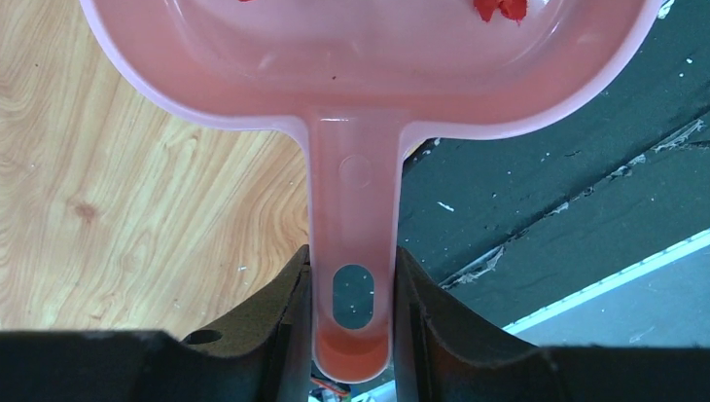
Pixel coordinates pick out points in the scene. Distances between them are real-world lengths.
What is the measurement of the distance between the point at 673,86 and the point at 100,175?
0.832 feet

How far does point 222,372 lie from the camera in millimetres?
44

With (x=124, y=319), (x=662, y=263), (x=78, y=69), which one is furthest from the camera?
(x=124, y=319)

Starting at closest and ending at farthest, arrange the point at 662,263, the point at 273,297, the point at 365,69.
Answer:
the point at 273,297 < the point at 365,69 < the point at 662,263

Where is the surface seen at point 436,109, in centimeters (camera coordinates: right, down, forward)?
(2.3, -2.5, 11.7)

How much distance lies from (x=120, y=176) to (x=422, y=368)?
0.197m

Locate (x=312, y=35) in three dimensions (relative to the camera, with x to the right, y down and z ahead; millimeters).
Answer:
(-13, -51, 131)

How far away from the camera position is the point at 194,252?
0.251m

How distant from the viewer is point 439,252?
0.706ft

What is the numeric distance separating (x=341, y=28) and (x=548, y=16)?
0.060m

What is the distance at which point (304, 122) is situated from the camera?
11.3 cm

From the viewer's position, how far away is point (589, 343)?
0.247 metres

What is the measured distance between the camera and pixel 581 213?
182 mm

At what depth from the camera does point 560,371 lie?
0.109 feet

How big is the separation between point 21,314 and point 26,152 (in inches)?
8.11

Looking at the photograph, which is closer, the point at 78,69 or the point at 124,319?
the point at 78,69

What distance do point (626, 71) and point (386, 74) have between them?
0.084 meters

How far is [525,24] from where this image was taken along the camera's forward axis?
0.399ft

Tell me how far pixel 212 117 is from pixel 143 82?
20mm

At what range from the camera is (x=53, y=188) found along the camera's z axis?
229mm

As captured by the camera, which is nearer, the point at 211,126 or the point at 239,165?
the point at 211,126

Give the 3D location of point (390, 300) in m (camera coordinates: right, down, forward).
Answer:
(0.011, 0.030, 0.127)

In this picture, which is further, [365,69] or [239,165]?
[239,165]
